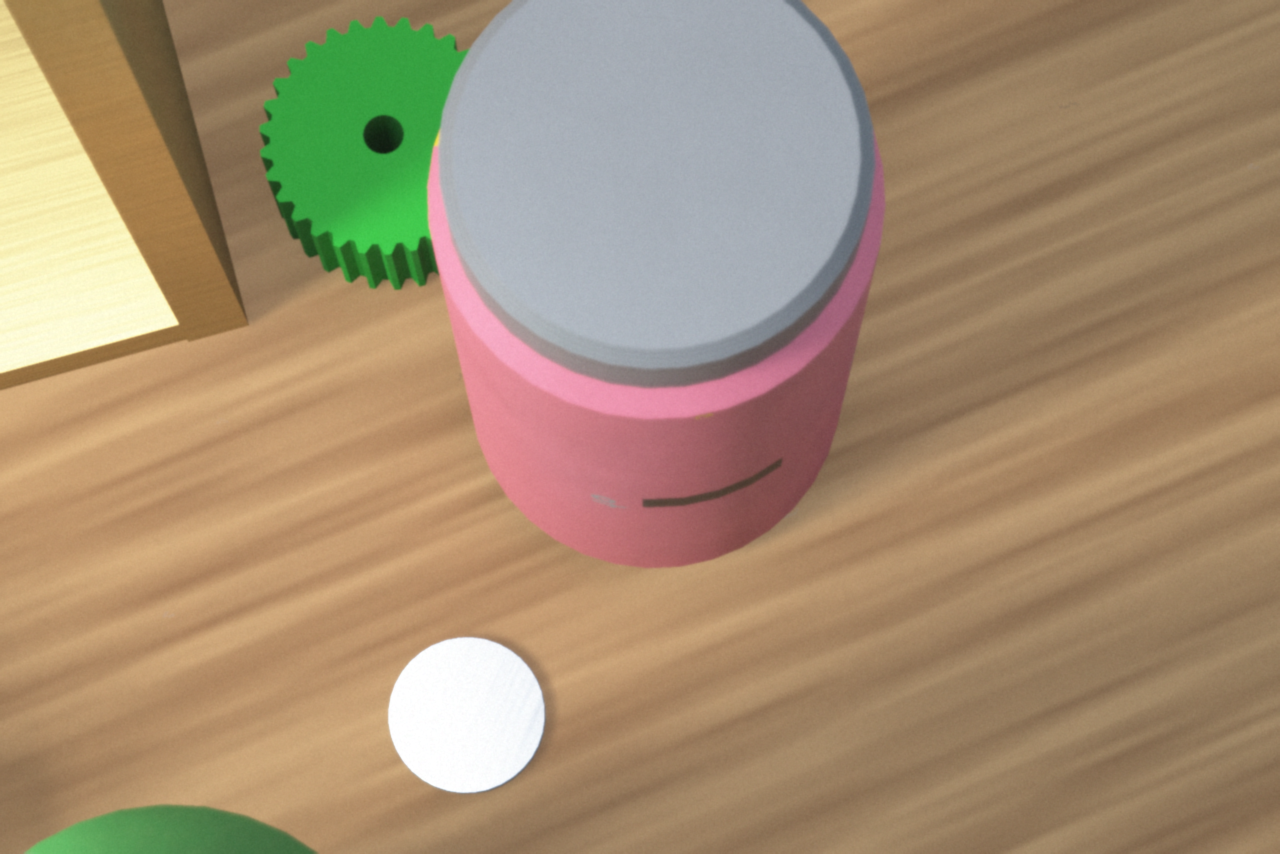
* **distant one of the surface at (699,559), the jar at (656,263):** surface at (699,559)
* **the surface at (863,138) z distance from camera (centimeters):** 44
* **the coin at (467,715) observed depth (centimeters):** 56
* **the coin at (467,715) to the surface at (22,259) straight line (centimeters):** 10
